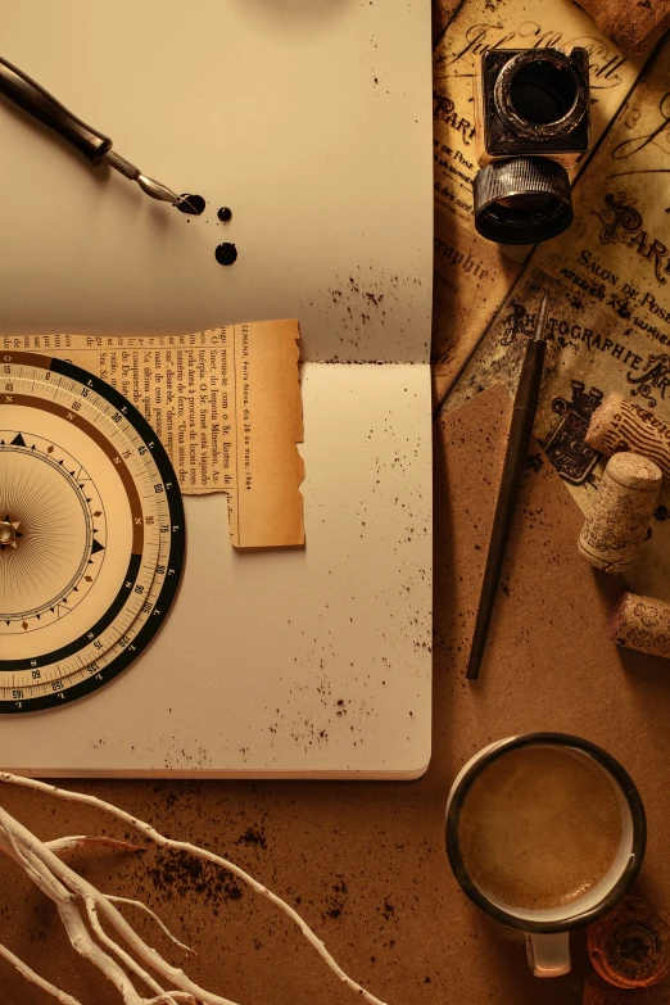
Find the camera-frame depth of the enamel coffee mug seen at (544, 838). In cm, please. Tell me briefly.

52 centimeters, roughly.

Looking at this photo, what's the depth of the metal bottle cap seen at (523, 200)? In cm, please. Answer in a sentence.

I'd estimate 55 centimeters.

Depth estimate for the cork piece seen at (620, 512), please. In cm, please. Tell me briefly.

About 53 centimeters from the camera.

